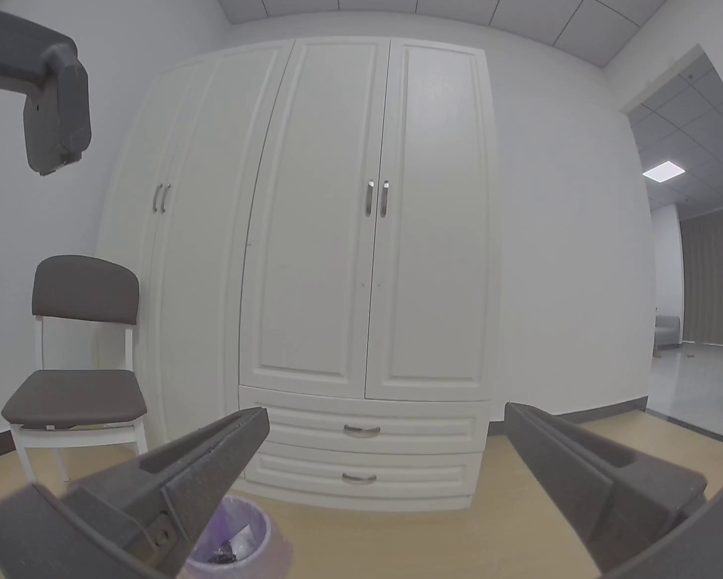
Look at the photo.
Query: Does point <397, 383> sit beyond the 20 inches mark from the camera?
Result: Yep
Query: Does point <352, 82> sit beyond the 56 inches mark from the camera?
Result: Nope
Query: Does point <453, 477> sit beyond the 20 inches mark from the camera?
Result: Yep
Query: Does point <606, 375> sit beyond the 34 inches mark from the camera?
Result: Yep
